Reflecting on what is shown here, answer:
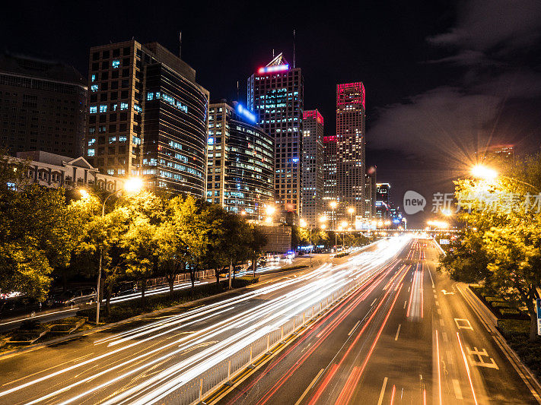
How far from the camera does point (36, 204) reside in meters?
19.2

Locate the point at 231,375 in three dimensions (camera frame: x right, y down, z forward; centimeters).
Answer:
(-200, 891, 1687)

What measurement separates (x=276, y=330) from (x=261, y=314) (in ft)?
21.9

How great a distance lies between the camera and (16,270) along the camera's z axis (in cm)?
1845

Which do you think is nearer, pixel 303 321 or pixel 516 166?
pixel 516 166

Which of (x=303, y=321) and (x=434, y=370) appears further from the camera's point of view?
(x=303, y=321)

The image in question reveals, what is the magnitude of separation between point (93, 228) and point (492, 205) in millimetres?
27811

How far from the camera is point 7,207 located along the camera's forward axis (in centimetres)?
1862

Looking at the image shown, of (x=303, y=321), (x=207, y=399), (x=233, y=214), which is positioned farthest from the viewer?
(x=233, y=214)

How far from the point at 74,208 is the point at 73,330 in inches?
357

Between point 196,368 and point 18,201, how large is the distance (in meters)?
13.9

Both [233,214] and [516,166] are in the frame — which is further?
[233,214]

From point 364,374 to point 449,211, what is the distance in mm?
39609

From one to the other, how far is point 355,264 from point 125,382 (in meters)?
67.7

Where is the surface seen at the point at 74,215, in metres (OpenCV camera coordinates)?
(-14.10, 0.94, 23.50)

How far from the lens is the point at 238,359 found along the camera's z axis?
1935cm

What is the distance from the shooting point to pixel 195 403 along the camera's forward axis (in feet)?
46.3

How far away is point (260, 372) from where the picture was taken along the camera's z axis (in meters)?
17.6

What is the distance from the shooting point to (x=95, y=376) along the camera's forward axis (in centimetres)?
1692

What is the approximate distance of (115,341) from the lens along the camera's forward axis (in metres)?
22.8

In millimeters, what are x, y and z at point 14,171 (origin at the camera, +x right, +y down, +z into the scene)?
(-14669, -1779, 18750)

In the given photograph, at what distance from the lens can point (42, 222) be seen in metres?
19.2

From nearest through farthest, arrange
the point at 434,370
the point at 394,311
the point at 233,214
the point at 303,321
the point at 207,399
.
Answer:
the point at 207,399, the point at 434,370, the point at 303,321, the point at 394,311, the point at 233,214
